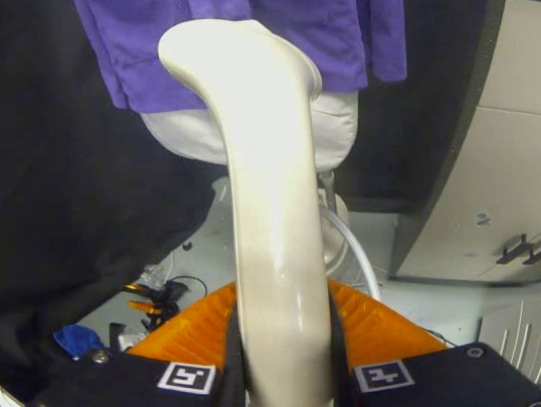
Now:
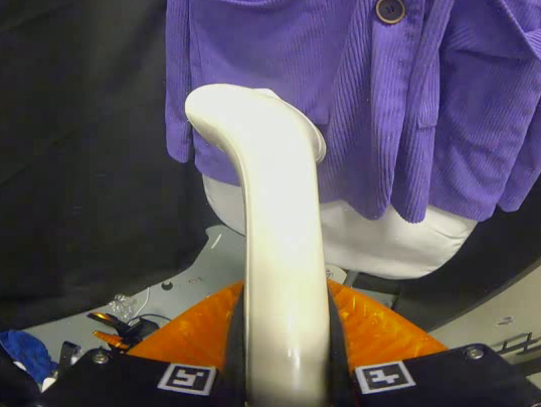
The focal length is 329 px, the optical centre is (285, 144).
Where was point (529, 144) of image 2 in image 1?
[373, 11]
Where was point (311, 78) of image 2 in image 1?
[167, 12]
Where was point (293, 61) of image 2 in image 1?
[155, 6]
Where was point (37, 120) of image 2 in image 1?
[28, 120]
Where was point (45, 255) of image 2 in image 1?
[70, 240]
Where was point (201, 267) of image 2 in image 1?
[215, 221]
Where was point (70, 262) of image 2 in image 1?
[95, 242]
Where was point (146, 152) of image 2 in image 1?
[131, 126]
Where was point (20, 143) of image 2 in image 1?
[20, 144]
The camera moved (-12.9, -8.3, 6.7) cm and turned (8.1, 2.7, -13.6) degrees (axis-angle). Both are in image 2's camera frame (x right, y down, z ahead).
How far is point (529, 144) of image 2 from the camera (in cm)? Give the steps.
In image 1: (373, 11)
Lens distortion: too large to triangulate
Depth ≈ 24.9 cm
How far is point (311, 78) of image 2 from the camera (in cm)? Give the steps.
In image 1: (167, 12)
Lens distortion: too large to triangulate
Depth ≈ 26.6 cm
